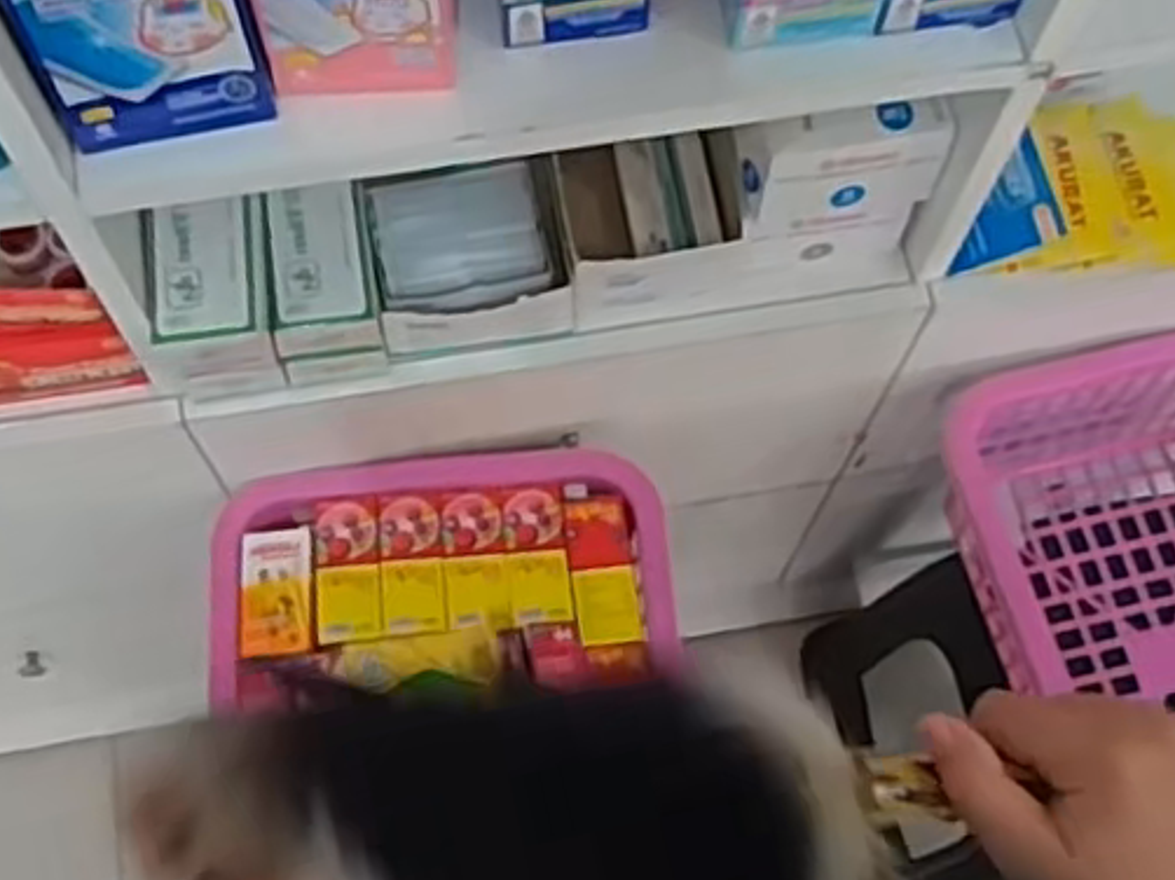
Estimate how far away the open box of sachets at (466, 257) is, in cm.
81.7
